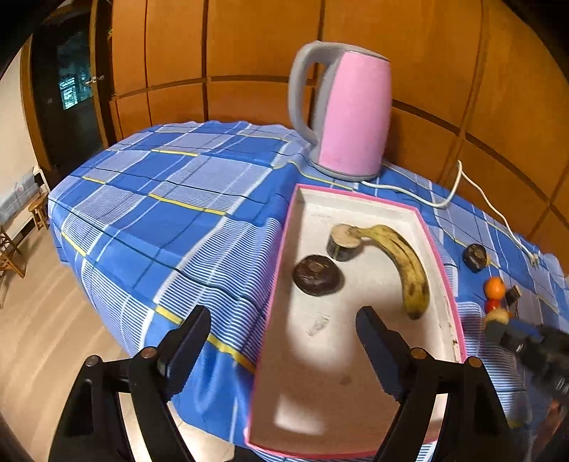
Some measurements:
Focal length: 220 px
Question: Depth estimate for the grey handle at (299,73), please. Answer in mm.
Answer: 243 mm.

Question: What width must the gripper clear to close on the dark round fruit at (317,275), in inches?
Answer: Looks like 1.6 in.

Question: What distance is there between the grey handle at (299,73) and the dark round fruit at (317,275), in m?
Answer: About 0.284 m, straight-line.

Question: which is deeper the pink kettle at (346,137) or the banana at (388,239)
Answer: It would be the pink kettle.

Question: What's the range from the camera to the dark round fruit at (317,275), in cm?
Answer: The dark round fruit at (317,275) sits about 19.3 cm away.

